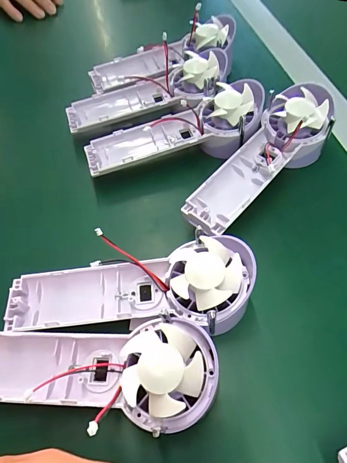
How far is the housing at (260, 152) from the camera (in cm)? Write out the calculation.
Edges: (327, 90), (205, 232)
Physical size ~ 16.7 cm
Size in the image = sqrt((327 - 205)**2 + (232 - 90)**2) = 187 px
Focal length ~ 330 px
Depth = focal length * physical size / size in the image = 330 * 16.7 / 187 = 29.5 cm
